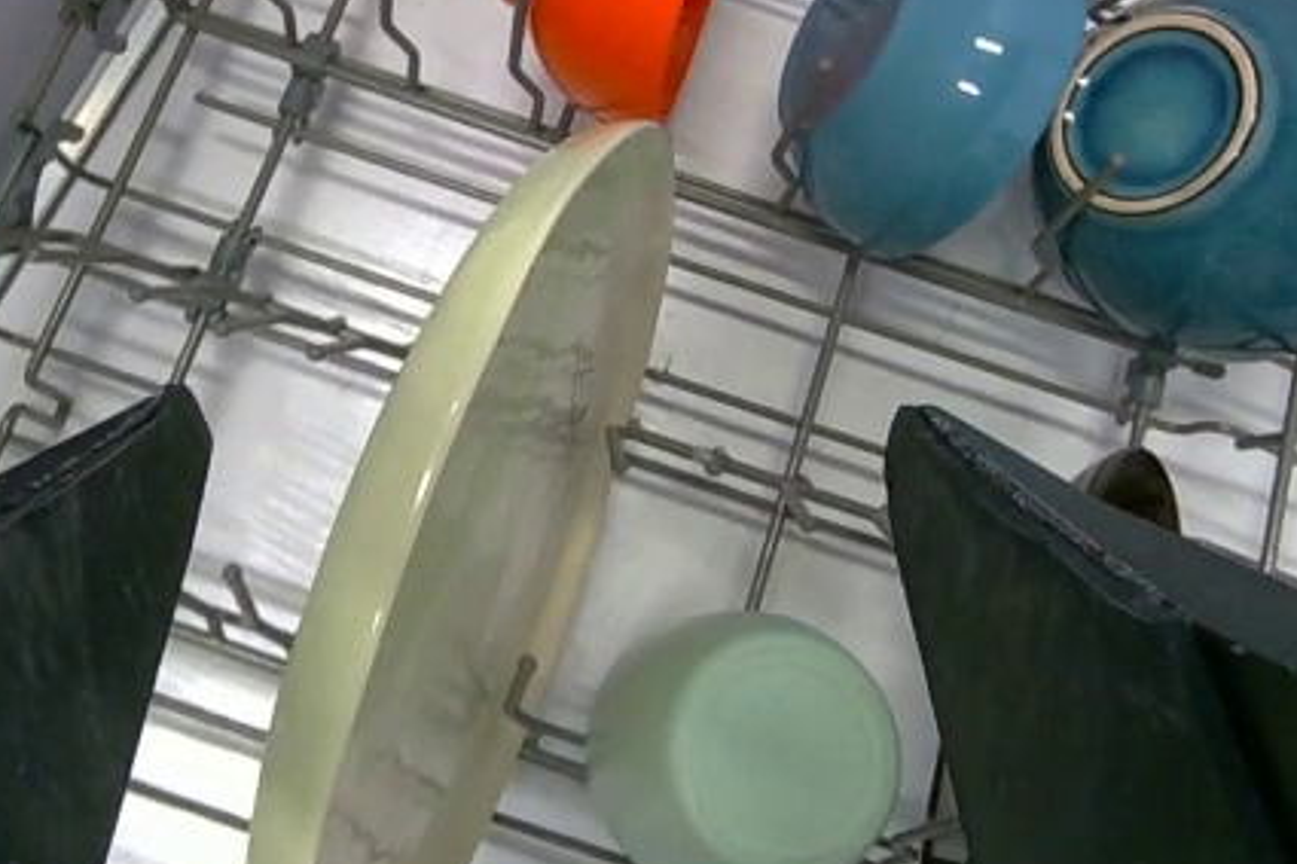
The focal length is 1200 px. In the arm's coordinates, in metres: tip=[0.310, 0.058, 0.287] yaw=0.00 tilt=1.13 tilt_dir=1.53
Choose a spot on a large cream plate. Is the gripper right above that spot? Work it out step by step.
Large cream plate: pixel (523, 312)
Going straight down, the gripper lands at: (507, 527)
Offset right in the picture ≈ -0.001 m
Offset up in the picture ≈ 0.029 m
Picture right, in the arm's axes = (cos(yaw), sin(yaw)) = (cos(0.00), sin(0.00)) = (1.000, 0.000)
Picture up, in the arm's axes = (-sin(yaw), cos(yaw)) = (0.000, 1.000)
Move = offset right * picture right + offset up * picture up = -0.001 * (1.000, 0.000) + 0.029 * (0.000, 1.000) = (-0.001, 0.029) m
Goal = tip + move = (0.310, 0.058) + (-0.001, 0.029) = (0.309, 0.087) m
Length of the move = sqrt((-0.001)^2 + 0.029^2) = 0.029 m
Lined up (within 0.02 m)? 0.029 >= 0.02, so no
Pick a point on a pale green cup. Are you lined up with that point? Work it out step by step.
Pale green cup: pixel (740, 734)
Going straight down, the gripper lands at: (507, 527)
Offset right in the picture ≈ 0.051 m
Offset up in the picture ≈ -0.051 m
Picture right, in the arm's axes = (cos(yaw), sin(yaw)) = (cos(0.00), sin(0.00)) = (1.000, 0.000)
Picture up, in the arm's axes = (-sin(yaw), cos(yaw)) = (0.000, 1.000)
Move = offset right * picture right + offset up * picture up = 0.051 * (1.000, 0.000) + (-0.051) * (0.000, 1.000) = (0.051, -0.051) m
Goal = tip + move = (0.310, 0.058) + (0.051, -0.051) = (0.361, 0.007) m
Length of the move = sqrt(0.051^2 + (-0.051)^2) = 0.072 m
Lined up (within 0.02 m)? 0.072 >= 0.02, so no
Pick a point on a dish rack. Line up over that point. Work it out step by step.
Dish rack: pixel (239, 221)
Going straight down, the gripper lands at: (507, 527)
Offset right in the picture ≈ -0.093 m
Offset up in the picture ≈ 0.098 m
Picture right, in the arm's axes = (cos(yaw), sin(yaw)) = (cos(0.00), sin(0.00)) = (1.000, 0.000)
Picture up, in the arm's axes = (-sin(yaw), cos(yaw)) = (0.000, 1.000)
Move = offset right * picture right + offset up * picture up = -0.093 * (1.000, 0.000) + 0.098 * (0.000, 1.000) = (-0.093, 0.098) m
Goal = tip + move = (0.310, 0.058) + (-0.093, 0.098) = (0.217, 0.156) m
Length of the move = sqrt((-0.093)^2 + 0.098^2) = 0.135 m
Lined up before the move (within 0.02 m)? 0.135 >= 0.02, so no
